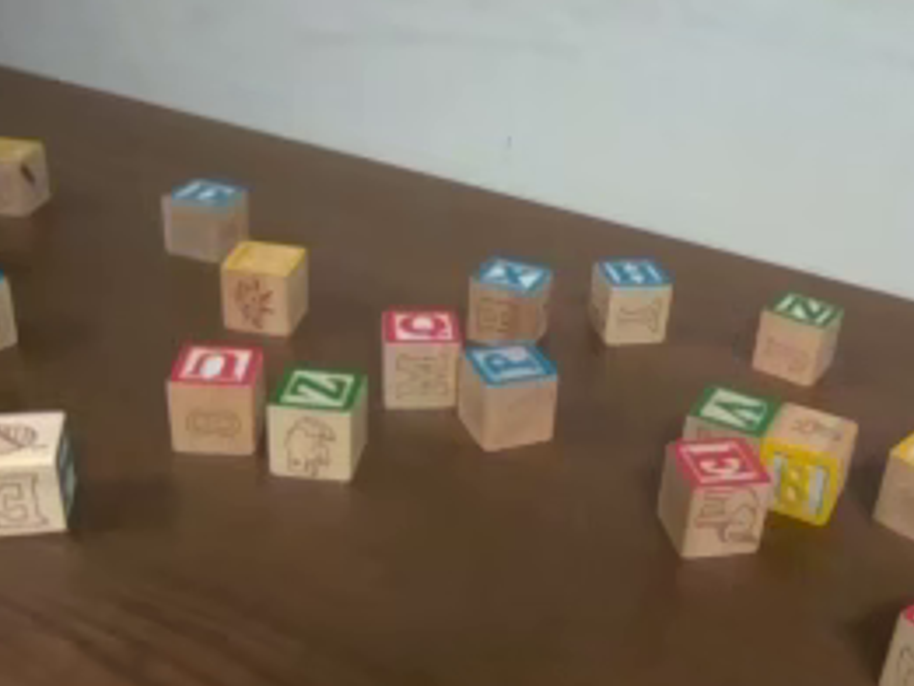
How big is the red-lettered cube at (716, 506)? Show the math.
Real span ≈ 4.1 cm
Edges: (716, 439), (716, 554)
Span in pixels = 554 - 439 = 115 px
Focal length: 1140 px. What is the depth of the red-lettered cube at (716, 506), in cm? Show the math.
Depth = focal length × real span / span in pixels = 1140 × 4.1 / 115 = 40.6 cm
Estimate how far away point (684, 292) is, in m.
0.599
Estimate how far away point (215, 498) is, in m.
0.403
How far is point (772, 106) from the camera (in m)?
0.610
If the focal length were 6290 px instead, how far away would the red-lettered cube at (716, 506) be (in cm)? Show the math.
Depth = focal length × real span / span in pixels = 6290 × 4.1 / 115 = 224.3 cm
